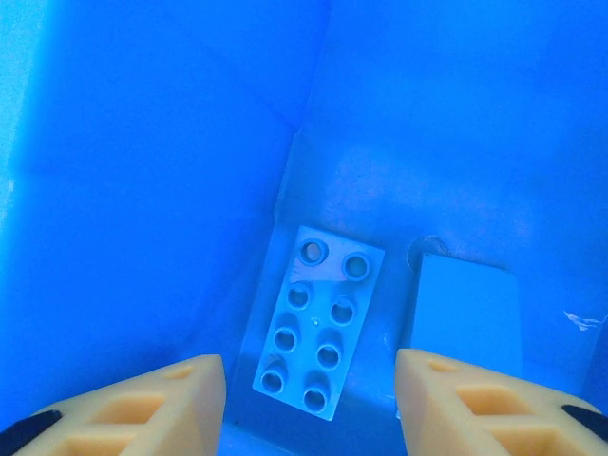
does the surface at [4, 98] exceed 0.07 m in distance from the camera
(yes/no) No
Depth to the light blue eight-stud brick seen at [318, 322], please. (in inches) 5.1 in
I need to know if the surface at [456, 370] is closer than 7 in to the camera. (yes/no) Yes
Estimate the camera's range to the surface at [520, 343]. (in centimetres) 10.8 cm
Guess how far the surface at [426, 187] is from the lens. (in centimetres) 14.1 cm
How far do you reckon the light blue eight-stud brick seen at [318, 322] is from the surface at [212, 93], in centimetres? 8.2 cm
